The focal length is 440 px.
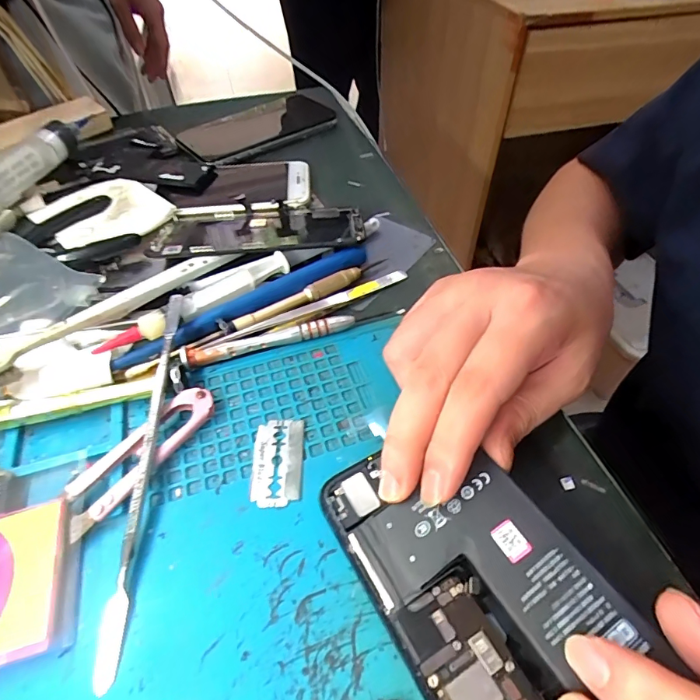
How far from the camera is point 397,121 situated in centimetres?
100.2

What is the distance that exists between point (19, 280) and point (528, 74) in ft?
2.249

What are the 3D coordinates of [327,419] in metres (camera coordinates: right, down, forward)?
(-0.011, 0.034, 0.218)

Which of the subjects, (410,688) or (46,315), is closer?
(410,688)

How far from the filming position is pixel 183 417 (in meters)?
0.219

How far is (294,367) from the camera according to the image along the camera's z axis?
9.43 inches

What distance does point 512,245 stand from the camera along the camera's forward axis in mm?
1393

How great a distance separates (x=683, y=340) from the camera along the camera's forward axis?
10.41 inches

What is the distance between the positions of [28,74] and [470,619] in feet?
1.715

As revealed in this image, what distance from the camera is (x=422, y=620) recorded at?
157mm

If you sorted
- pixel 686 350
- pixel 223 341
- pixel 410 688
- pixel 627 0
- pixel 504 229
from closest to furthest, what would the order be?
pixel 410 688
pixel 223 341
pixel 686 350
pixel 627 0
pixel 504 229

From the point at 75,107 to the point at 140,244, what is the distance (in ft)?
0.751

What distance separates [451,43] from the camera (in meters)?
0.736

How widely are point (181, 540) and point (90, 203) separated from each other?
267 mm

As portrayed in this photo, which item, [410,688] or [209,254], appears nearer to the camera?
[410,688]

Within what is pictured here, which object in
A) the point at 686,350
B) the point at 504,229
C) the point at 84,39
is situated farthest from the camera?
the point at 504,229

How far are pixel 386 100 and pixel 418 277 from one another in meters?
0.932

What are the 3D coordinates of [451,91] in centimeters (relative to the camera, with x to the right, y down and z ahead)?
(16.9, -43.2, 74.2)

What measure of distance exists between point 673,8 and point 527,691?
904mm

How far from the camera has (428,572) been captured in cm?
16.2

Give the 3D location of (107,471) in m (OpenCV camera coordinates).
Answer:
(-0.106, 0.053, 0.195)

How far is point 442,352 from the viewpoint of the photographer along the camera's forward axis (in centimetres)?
18.3

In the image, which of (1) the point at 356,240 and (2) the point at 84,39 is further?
(2) the point at 84,39
